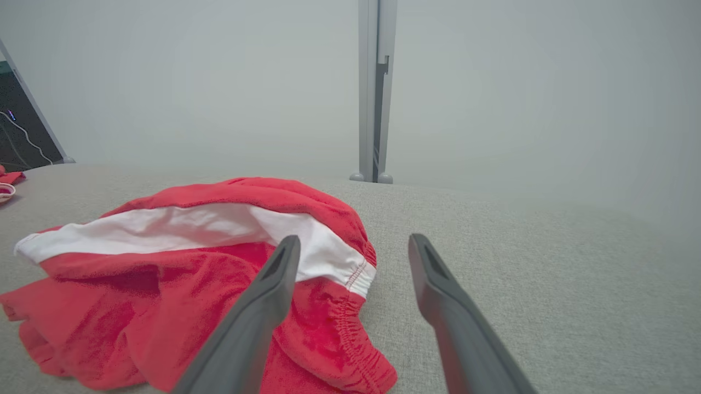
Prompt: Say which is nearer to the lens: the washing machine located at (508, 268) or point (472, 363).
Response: Not found

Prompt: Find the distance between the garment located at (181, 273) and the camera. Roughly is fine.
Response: ~16 centimetres

